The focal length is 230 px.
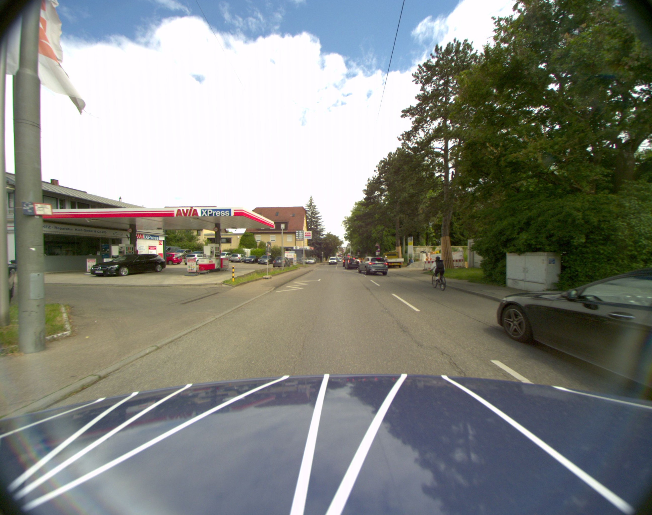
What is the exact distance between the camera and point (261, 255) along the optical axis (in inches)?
1655

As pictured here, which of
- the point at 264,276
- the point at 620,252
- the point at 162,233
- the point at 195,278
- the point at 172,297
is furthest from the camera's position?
the point at 162,233

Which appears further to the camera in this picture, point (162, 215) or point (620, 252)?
point (162, 215)

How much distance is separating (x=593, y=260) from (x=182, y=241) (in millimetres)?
51631

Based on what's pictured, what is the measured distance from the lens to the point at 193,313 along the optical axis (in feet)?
23.1

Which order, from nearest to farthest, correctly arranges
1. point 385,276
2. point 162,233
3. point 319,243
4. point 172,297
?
point 172,297
point 385,276
point 162,233
point 319,243

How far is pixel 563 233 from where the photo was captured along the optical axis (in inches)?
303

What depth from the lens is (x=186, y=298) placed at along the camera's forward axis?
369 inches

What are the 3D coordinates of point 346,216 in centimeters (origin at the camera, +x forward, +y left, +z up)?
(5513, -460, 1053)

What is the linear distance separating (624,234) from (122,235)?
106 feet

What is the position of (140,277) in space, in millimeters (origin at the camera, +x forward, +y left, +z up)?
(15451, 12610, -1156)

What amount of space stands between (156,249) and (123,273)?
42.5 ft

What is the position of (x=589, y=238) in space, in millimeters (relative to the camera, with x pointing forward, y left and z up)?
(7412, -8490, 704)

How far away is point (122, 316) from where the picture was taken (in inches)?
265

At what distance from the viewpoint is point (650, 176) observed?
25.0 ft

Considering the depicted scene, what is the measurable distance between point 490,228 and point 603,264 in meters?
4.37

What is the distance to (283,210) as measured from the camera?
5550 cm

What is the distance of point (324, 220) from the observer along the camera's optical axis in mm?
70074

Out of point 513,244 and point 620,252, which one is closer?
point 620,252

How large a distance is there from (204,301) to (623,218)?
14206mm

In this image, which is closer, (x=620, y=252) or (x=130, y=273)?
(x=620, y=252)

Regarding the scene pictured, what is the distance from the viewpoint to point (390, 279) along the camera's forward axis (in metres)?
16.6

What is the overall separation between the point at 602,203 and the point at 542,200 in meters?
1.70
